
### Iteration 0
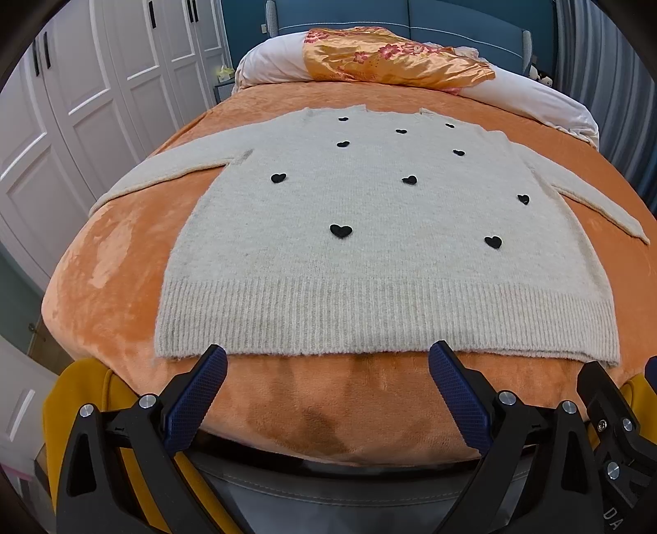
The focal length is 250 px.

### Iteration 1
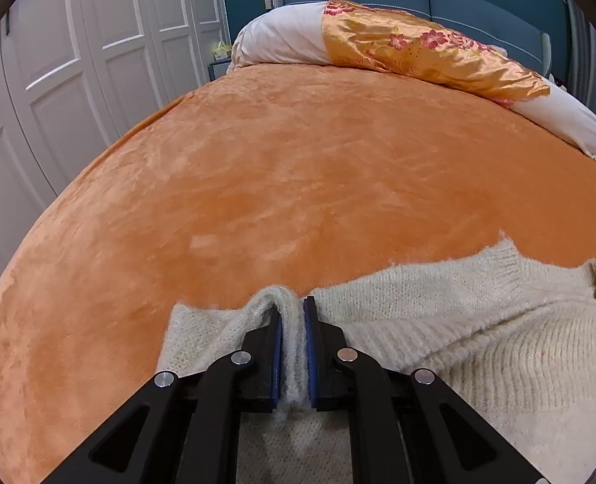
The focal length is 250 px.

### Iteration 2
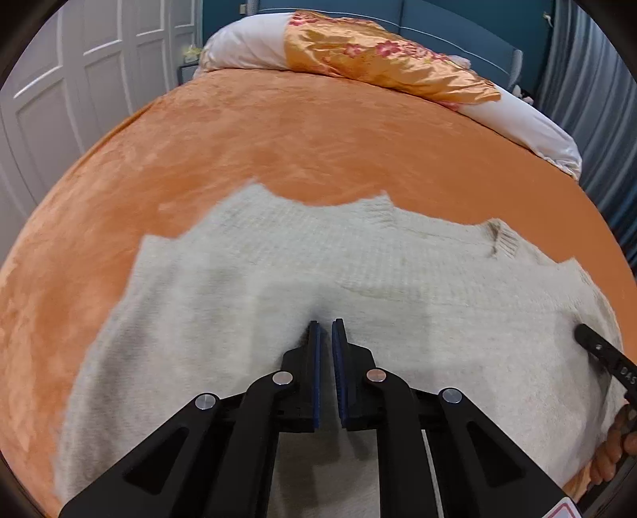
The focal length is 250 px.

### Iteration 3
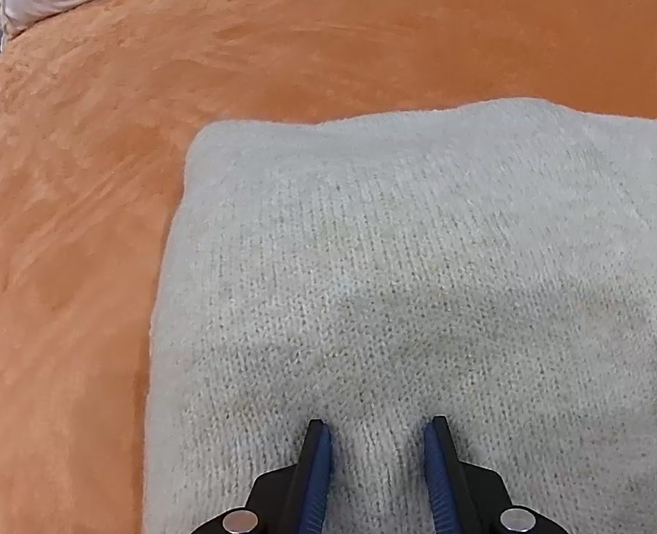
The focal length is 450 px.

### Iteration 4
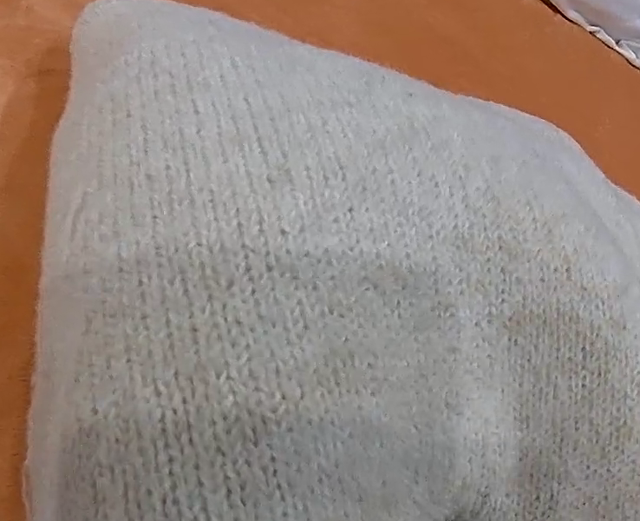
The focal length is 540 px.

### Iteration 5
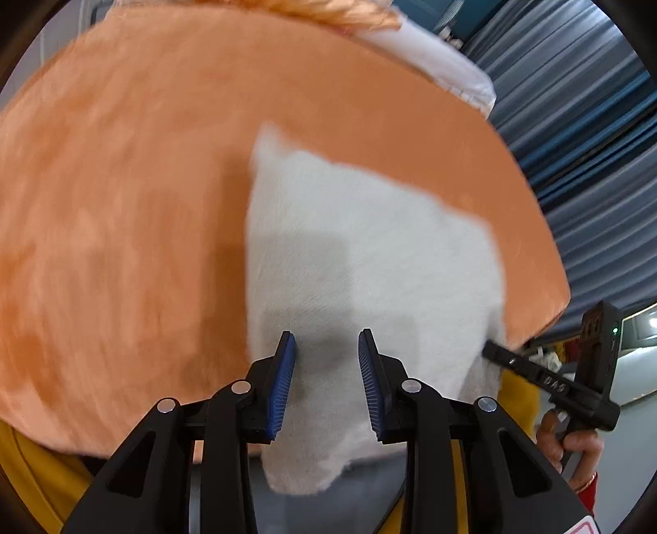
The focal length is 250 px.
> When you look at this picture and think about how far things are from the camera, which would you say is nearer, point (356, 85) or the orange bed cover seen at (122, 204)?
orange bed cover seen at (122, 204)
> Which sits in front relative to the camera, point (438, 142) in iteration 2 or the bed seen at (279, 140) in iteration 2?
bed seen at (279, 140) in iteration 2
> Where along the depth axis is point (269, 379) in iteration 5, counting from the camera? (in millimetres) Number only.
78
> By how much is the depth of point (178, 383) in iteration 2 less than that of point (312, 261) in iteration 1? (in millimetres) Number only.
49
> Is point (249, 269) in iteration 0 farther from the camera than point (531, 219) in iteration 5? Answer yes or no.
No.
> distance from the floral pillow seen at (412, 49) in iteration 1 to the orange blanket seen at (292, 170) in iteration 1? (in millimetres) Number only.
658
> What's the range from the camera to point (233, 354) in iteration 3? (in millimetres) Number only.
118
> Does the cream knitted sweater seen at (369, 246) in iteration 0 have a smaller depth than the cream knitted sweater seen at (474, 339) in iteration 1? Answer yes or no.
No.
